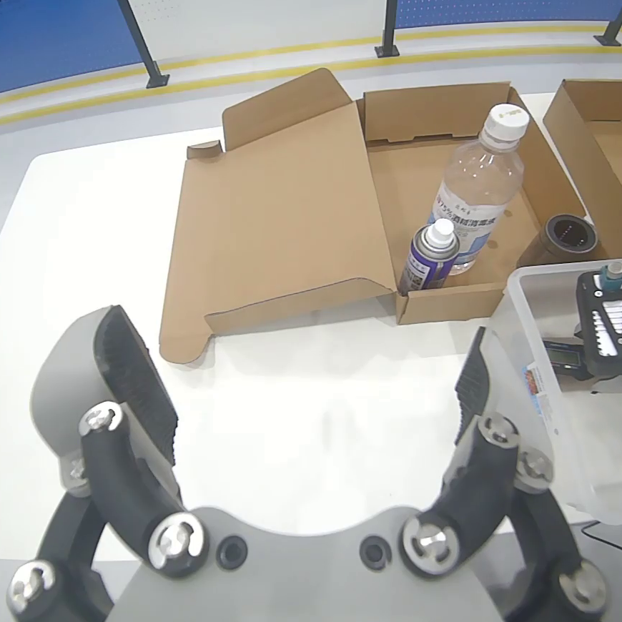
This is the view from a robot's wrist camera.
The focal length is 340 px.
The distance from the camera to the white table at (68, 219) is 51cm.
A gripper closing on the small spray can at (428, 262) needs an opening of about 4cm.
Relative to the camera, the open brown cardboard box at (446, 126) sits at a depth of 49cm.
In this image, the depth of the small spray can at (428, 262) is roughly 32cm.
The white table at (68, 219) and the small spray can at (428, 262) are 52cm apart.
